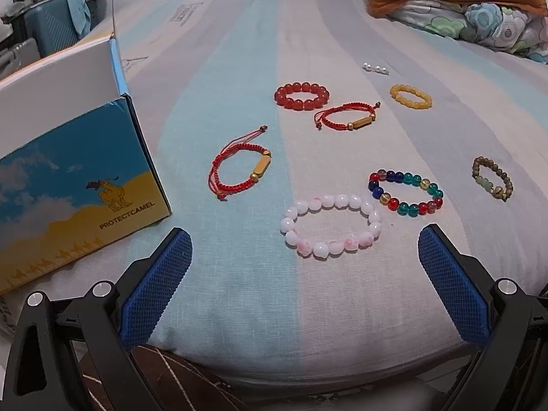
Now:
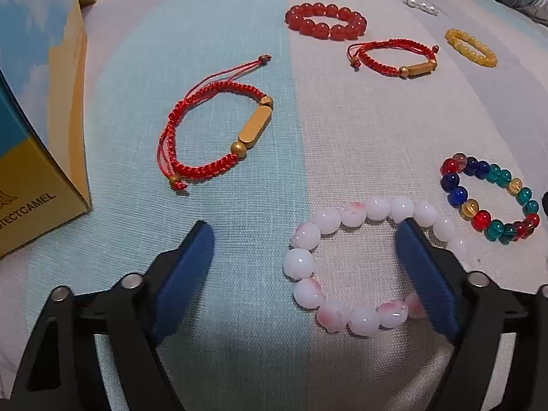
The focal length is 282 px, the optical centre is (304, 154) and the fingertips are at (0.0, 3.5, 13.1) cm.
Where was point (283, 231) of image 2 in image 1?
[280, 213]
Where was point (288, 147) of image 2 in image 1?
[281, 176]
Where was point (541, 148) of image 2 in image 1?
[458, 159]
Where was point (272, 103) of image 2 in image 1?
[270, 153]
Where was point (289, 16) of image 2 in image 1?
[277, 95]
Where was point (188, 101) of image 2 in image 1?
[223, 154]
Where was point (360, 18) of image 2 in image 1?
[324, 91]
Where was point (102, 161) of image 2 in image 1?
[174, 188]
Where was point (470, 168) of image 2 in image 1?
[389, 177]
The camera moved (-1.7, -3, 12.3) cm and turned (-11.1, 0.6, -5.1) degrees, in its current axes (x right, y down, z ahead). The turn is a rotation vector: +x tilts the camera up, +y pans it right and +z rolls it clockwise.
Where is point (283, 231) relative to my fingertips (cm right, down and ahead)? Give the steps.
Same point in image 1: (280, 213)
Lens distortion: small
Corrected for the turn = (280, 213) rotated by (11.1, -0.6, 5.1) degrees = (275, 155)
Parallax in y = 155 - 231 = -76 px
Pixels from centre = 155 - 154 = 1 px
Depth = (focal length * move down - pixels from centre * move ahead) / parallax = (282 * (-3) - 1 * 12.3) / (-76) = (-846 - 12.3) / (-76) = -858.3 / (-76) = 11.3 cm
Right of the camera = (x - centre x) * depth / focal length = (283 - 304) * 11.3 / 282 = -0.8 cm
Down from the camera = (y - centre y) * depth / focal length = (231 - 154) * 11.3 / 282 = 3.1 cm
Offset = (right, down, depth) - fingertips = (-0.8, 3.1, 11.3) - (0.0, 3.5, 13.1) = (-0.8, -0.4, -1.8) cm
Between the fingers? yes
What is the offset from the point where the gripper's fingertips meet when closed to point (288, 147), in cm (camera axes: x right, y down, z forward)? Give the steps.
Same point in image 1: (281, 176)
Lens distortion: small
Corrected for the turn = (281, 176) rotated by (11.1, -0.6, 5.1) degrees = (278, 119)
Parallax in y = 119 - 147 = -28 px
Pixels from centre = 119 - 154 = -35 px
Depth = (focal length * move down - pixels from centre * move ahead) / parallax = (282 * (-3) - (-35) * 12.3) / (-28) = (-846 - (-430.5)) / (-28) = -415.5 / (-28) = 14.8 cm
Right of the camera = (x - centre x) * depth / focal length = (288 - 304) * 14.8 / 282 = -0.8 cm
Down from the camera = (y - centre y) * depth / focal length = (147 - 154) * 14.8 / 282 = -0.4 cm
Offset = (right, down, depth) - fingertips = (-0.8, -0.4, 14.8) - (0.0, 3.5, 13.1) = (-0.8, -3.9, 1.7) cm
Between the fingers? no
